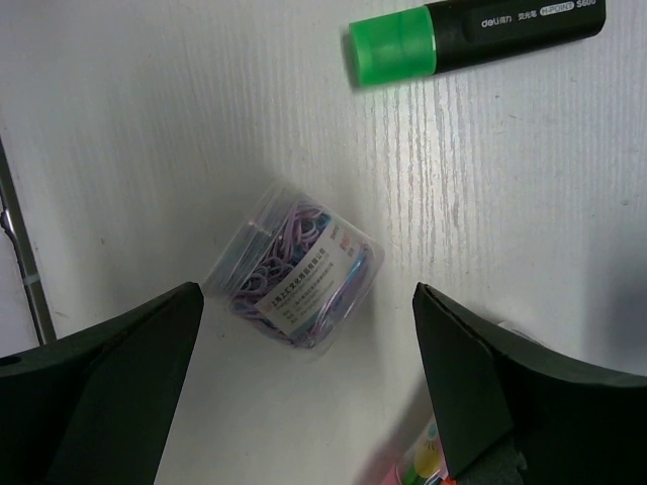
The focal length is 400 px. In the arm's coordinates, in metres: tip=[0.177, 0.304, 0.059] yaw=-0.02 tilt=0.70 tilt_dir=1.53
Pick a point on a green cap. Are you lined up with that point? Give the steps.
Green cap: at (394, 45)
Spot straight below the gripper: (307, 292)
Gap right in the image ≈ 0.035 m
Gap up in the image ≈ 0.096 m
Image right, in the arm's axes = (cos(yaw), sin(yaw)) = (cos(-0.02), sin(-0.02)) = (1.000, -0.020)
Image up, in the arm's axes = (-sin(yaw), cos(yaw)) = (0.020, 1.000)
Move = gap right × image right + gap up × image up = 0.035 × (1.000, -0.020) + 0.096 × (0.020, 1.000) = (0.037, 0.095) m
Goal = tip + move = (0.177, 0.304) + (0.037, 0.095) = (0.214, 0.399) m
Distance to move = √(0.037² + 0.095²) = 0.102 m
Lined up (within 0.02 m)? 0.102 ≥ 0.02, so no
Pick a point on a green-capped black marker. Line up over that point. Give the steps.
Green-capped black marker: at (430, 39)
Spot straight below the gripper: (307, 292)
Gap right in the image ≈ 0.049 m
Gap up in the image ≈ 0.098 m
Image right, in the arm's axes = (cos(yaw), sin(yaw)) = (cos(-0.02), sin(-0.02)) = (1.000, -0.020)
Image up, in the arm's axes = (-sin(yaw), cos(yaw)) = (0.020, 1.000)
Move = gap right × image right + gap up × image up = 0.049 × (1.000, -0.020) + 0.098 × (0.020, 1.000) = (0.051, 0.097) m
Goal = tip + move = (0.177, 0.304) + (0.051, 0.097) = (0.228, 0.401) m
Distance to move = √(0.051² + 0.097²) = 0.110 m
Already lined up (within 0.02 m)? 0.110 ≥ 0.02, so no
